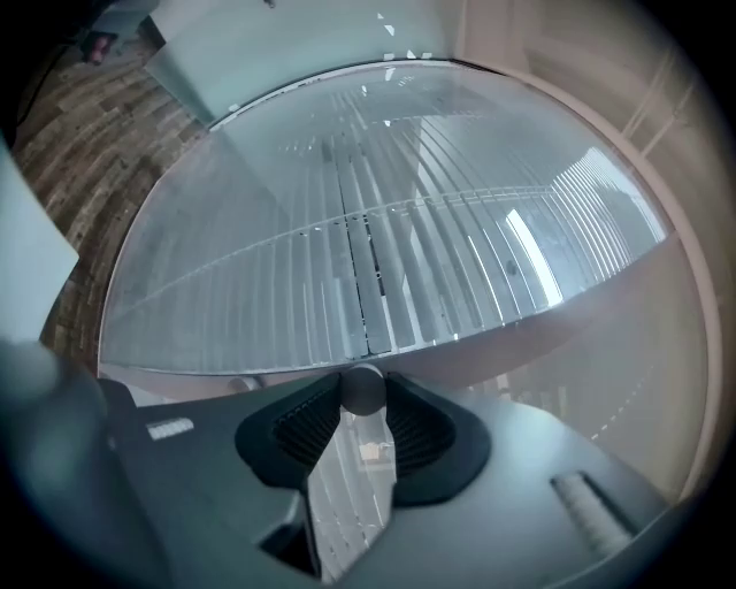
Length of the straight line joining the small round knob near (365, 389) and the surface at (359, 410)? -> Best guess: 0.014 m.
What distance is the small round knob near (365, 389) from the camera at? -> Estimated at 0.093 m.
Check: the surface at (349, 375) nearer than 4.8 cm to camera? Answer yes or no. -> No.
